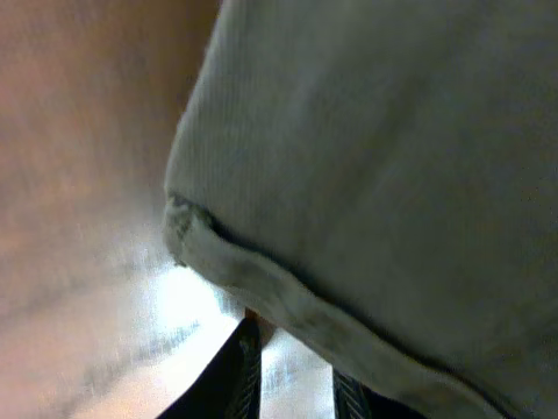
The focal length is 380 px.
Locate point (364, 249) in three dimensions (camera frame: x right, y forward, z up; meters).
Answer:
(0.019, 0.085, -0.009)

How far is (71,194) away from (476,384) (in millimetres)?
109

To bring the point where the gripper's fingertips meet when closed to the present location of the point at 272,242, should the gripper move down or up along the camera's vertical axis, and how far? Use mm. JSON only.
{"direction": "up", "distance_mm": 27}

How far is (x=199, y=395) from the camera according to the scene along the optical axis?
62mm

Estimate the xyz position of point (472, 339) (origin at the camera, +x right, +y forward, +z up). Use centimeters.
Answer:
(4.7, 9.0, -3.2)

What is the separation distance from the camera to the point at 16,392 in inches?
4.32

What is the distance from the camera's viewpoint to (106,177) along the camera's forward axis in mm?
86

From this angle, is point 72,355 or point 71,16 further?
point 72,355

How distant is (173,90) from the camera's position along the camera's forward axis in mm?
78

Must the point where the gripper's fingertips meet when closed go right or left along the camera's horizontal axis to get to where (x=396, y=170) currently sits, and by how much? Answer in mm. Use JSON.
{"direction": "right", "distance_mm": 21}

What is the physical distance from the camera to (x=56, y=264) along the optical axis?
95 mm

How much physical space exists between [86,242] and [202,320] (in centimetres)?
3.4

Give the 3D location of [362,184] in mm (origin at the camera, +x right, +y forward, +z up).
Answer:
(18, 80, 5)

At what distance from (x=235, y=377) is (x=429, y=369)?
0.052 metres

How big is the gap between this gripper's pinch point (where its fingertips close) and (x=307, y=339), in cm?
0.5

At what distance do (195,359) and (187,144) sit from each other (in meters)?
0.059

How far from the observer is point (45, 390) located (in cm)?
10.9

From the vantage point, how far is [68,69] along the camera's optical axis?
7.9 centimetres

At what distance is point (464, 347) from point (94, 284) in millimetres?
93

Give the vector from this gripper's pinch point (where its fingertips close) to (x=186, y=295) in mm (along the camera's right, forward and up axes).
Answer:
(-27, 1, 13)

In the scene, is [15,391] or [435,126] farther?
[15,391]

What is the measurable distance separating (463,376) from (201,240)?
0.241 ft

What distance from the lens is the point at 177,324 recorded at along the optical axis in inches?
3.92

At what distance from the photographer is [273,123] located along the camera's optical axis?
0.077 metres

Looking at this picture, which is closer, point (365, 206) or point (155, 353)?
point (365, 206)
